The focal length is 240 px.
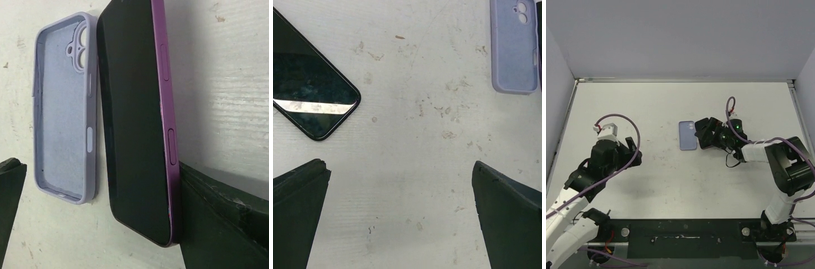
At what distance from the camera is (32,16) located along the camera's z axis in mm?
237

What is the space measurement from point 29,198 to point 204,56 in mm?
217

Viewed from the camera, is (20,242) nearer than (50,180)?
No

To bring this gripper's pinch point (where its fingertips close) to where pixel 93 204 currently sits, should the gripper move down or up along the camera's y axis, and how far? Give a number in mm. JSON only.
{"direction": "down", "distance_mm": 40}

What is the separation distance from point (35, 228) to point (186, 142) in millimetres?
191

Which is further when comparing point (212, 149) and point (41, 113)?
point (41, 113)

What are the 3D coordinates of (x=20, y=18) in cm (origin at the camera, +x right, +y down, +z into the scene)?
(-12.4, -12.8, 24.9)

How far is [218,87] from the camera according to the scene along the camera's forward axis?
14.1 cm

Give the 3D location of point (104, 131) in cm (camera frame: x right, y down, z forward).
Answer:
(-2.2, -0.2, 17.1)

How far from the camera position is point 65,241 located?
0.716 feet

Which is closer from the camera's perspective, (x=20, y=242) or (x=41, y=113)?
(x=41, y=113)

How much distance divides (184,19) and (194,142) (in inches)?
2.88

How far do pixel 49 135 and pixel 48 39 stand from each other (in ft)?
0.30

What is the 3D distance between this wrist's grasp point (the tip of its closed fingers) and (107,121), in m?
0.03

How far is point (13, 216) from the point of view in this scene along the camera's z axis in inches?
4.99

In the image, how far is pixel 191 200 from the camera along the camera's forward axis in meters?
0.12

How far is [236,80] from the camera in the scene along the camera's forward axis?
136 mm

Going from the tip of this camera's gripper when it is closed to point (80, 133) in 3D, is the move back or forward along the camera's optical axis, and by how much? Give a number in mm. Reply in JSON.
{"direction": "forward", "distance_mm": 51}

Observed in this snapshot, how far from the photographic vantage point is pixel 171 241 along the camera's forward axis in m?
0.12

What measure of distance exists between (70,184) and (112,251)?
6.4 centimetres

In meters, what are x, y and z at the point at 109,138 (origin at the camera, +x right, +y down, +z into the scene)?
(-0.017, 0.003, 0.166)

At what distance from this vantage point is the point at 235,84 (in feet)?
0.45

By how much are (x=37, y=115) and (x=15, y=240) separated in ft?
0.52

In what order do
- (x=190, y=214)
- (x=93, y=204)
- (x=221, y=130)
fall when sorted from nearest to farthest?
(x=190, y=214), (x=221, y=130), (x=93, y=204)

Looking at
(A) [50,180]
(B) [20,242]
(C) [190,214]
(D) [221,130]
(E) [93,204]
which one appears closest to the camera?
(C) [190,214]

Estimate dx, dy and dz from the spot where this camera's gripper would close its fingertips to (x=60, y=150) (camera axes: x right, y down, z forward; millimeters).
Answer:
(-42, -3, 66)

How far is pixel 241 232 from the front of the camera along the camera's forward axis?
79 millimetres
